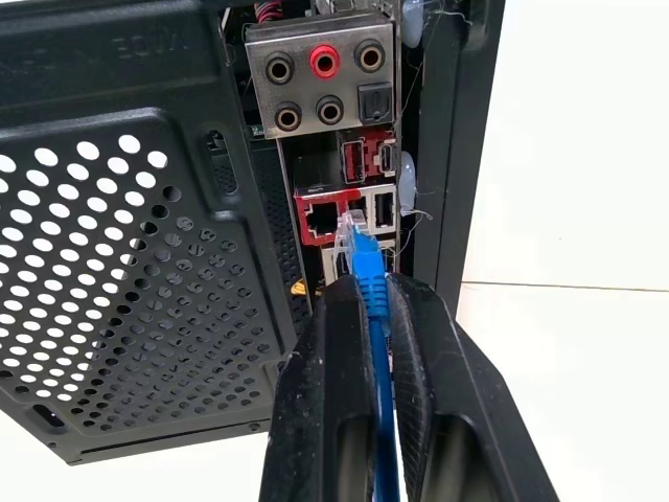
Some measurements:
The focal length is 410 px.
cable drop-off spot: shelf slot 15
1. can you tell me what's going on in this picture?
a black gripper is holding a blue ethernet cable near the ports on the back of a computer.
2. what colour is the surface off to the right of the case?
white
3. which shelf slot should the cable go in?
slot 15
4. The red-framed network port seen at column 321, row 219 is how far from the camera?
140 mm
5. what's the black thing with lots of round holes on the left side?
a perforated computer case panel
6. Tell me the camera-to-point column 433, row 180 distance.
136 mm
